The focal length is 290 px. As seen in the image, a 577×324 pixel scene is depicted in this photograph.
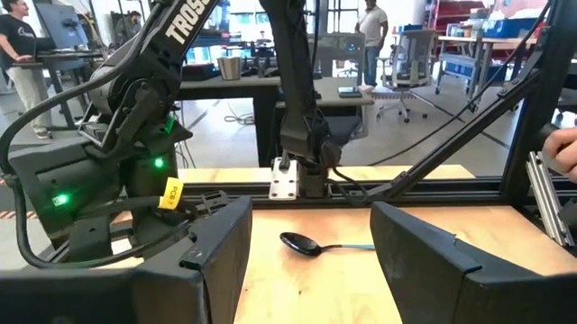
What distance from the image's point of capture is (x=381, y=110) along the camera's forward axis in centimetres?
388.0

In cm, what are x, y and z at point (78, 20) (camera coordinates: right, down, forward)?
(-239.5, -163.6, 326.0)

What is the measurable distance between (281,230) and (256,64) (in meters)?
0.832

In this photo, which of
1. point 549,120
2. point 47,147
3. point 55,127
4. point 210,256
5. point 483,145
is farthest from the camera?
point 55,127

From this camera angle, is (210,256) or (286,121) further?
(286,121)

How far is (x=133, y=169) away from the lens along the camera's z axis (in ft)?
0.925

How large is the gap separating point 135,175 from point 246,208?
0.234 meters

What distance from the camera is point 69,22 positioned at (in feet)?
10.350

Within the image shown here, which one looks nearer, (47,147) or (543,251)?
(47,147)

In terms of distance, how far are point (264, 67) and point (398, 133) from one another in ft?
8.206

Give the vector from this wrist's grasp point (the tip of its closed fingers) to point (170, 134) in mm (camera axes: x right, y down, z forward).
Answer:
(-132, -50, 186)

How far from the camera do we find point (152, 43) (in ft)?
0.888

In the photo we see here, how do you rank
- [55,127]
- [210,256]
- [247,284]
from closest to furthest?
1. [210,256]
2. [247,284]
3. [55,127]

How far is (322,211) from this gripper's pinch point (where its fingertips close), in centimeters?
42.7

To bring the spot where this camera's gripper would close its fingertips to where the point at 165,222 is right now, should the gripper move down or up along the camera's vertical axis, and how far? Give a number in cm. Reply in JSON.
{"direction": "down", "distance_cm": 4.6}

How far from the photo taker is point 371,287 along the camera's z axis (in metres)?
0.370

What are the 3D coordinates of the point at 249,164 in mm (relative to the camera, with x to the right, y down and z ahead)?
(-383, -5, 2693)

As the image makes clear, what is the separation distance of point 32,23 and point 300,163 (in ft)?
12.977

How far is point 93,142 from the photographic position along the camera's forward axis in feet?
0.856

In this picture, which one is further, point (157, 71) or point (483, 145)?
point (483, 145)

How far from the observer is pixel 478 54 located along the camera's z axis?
3527 mm

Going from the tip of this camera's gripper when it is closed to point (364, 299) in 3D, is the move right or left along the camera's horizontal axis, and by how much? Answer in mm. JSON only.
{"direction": "right", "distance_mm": 79}

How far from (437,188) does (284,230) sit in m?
0.312

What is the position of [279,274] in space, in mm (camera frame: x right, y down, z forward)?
(-16, 148, 395)

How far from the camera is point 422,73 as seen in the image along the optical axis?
3526mm

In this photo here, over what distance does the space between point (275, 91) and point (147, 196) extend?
0.791 m

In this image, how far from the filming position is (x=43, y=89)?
11.239ft
